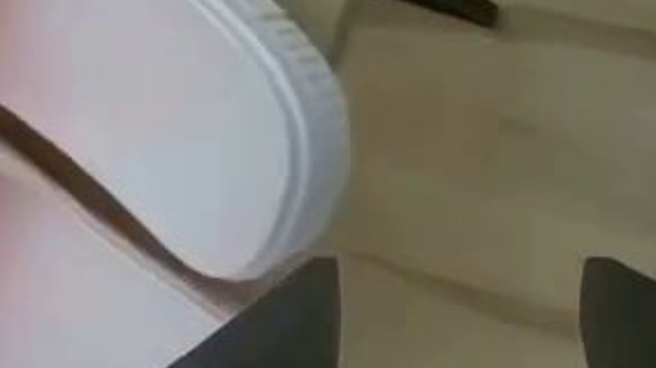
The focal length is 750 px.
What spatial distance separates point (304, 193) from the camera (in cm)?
19.9

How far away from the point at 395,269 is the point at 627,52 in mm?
151

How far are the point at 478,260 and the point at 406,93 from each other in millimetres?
90

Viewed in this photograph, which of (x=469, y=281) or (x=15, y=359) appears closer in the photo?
(x=15, y=359)

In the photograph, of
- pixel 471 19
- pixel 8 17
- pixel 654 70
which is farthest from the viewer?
pixel 471 19

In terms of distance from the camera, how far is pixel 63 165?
0.260 meters

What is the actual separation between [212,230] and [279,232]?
0.077 feet

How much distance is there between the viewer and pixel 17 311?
265mm

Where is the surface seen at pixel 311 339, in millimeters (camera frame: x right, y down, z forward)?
(-2, 17, 84)

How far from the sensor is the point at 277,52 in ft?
0.641

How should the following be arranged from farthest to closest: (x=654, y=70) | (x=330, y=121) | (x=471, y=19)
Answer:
1. (x=471, y=19)
2. (x=654, y=70)
3. (x=330, y=121)

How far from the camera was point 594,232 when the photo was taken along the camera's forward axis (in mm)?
333

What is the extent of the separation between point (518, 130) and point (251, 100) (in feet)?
0.615

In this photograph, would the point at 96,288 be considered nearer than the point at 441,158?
Yes

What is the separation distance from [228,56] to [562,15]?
20.3cm

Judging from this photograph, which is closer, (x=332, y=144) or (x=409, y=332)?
(x=332, y=144)

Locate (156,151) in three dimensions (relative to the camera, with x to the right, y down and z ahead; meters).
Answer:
(-0.049, -0.010, 0.224)

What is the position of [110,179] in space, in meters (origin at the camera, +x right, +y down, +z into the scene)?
(-0.066, -0.002, 0.239)

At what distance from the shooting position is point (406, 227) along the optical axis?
37.4 cm

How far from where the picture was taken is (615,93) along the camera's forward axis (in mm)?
332

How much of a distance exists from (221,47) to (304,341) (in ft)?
0.433

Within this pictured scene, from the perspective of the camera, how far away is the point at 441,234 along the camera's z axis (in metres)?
0.366

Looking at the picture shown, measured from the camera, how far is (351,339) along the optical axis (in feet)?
1.268
